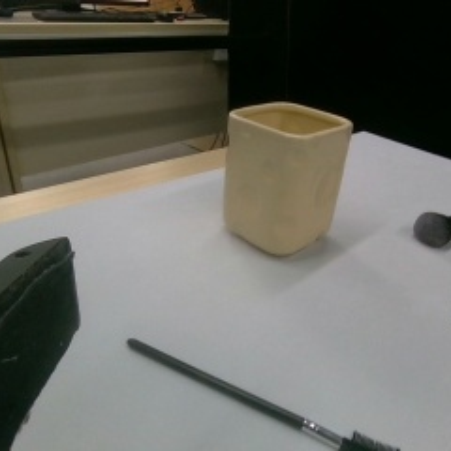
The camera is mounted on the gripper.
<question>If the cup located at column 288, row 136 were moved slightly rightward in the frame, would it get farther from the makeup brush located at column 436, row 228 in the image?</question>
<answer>no</answer>
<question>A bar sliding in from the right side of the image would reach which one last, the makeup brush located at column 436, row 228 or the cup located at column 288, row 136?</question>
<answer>the cup</answer>
